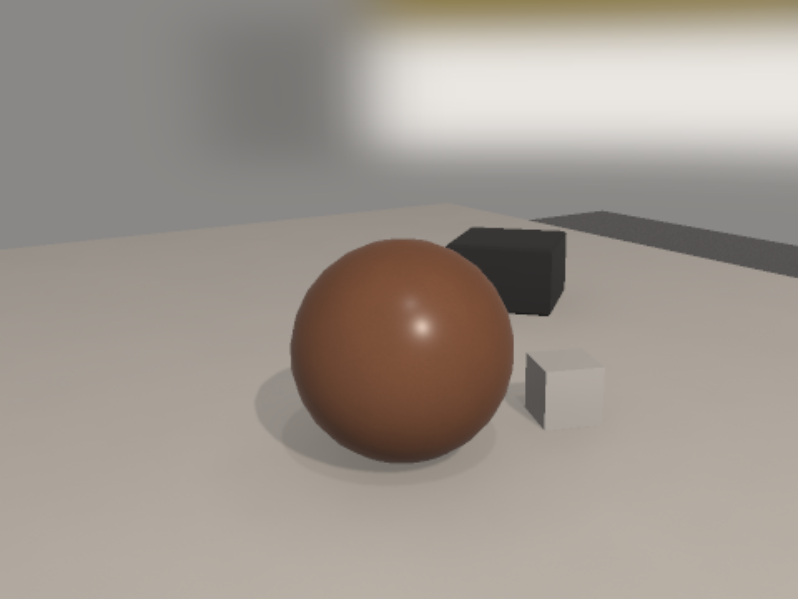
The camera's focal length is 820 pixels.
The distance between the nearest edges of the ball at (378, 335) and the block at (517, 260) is 12.6 cm.
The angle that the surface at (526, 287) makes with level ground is 90°.
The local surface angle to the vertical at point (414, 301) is 40°.
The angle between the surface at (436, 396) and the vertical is 3°.
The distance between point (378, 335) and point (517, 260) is 19.0 cm.
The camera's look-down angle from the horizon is 15°.
